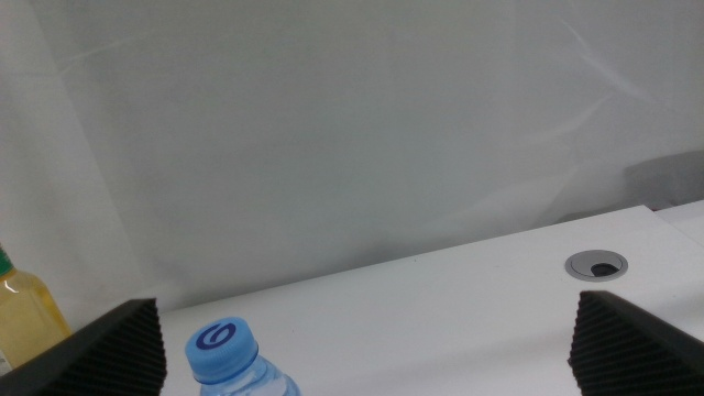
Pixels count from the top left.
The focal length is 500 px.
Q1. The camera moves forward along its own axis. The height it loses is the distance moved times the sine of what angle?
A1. 20 degrees

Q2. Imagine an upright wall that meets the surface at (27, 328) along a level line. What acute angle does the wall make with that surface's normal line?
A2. 86 degrees

